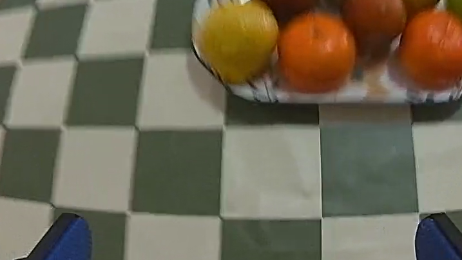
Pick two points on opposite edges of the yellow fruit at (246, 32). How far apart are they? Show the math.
Real size ≈ 6.4 cm
Edges: (209, 67), (270, 12)
Size in the image = √((270 − 209)² + (67 − 12)²) = 82 px
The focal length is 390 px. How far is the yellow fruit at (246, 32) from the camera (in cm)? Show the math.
Depth = focal length × real size / size in the image = 390 × 6.4 / 82 = 30.4 cm
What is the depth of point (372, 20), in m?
0.29
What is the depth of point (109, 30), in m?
0.38
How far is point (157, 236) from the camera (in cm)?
30.0
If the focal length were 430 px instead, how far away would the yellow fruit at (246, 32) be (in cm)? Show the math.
Depth = focal length × real size / size in the image = 430 × 6.4 / 82 = 33.6 cm
